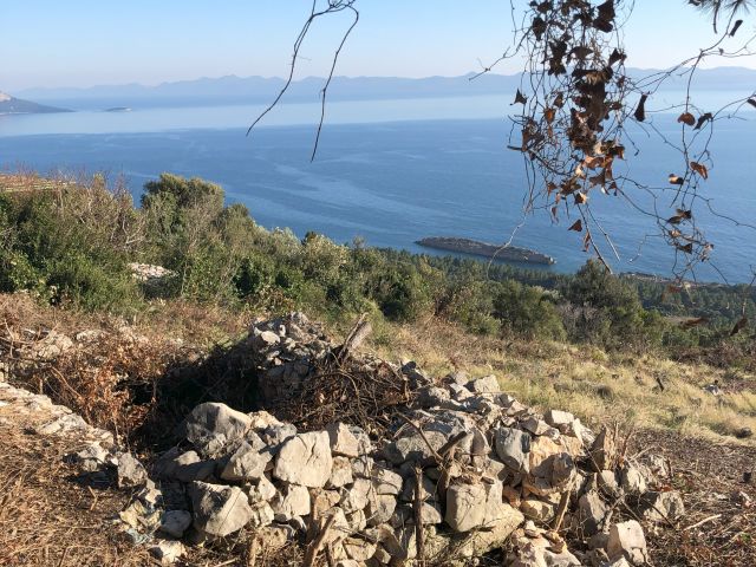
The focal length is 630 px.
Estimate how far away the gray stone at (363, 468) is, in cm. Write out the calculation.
Endpoints: (351, 464), (375, 464)
Actual span ~ 17.4 cm
Span in pixels = 375 - 351 = 24 px
Depth = focal length * actual span / span in pixels = 630 * 17.4 / 24 = 456.8 cm
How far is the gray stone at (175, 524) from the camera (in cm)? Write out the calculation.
Endpoints: (160, 524), (191, 524)
Actual span ~ 18.9 cm
Span in pixels = 191 - 160 = 31 px
Depth = focal length * actual span / span in pixels = 630 * 18.9 / 31 = 384.1 cm
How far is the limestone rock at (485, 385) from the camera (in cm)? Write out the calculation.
Endpoints: (468, 388), (498, 382)
Actual span ~ 32.9 cm
Span in pixels = sqrt((498 - 468)**2 + (388 - 382)**2) = 31 px
Depth = focal length * actual span / span in pixels = 630 * 32.9 / 31 = 668.6 cm
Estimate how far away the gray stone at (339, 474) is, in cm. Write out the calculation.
Endpoints: (337, 455), (337, 488)
Actual span ~ 22.8 cm
Span in pixels = 488 - 455 = 33 px
Depth = focal length * actual span / span in pixels = 630 * 22.8 / 33 = 435.3 cm
